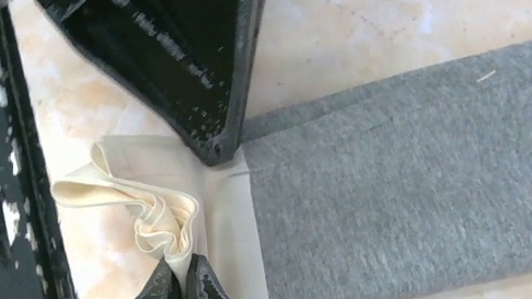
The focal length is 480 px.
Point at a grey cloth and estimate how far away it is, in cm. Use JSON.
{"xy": [446, 179], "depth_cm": 19.4}
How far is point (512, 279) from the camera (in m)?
0.180
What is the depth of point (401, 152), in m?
0.198
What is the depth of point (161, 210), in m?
0.141
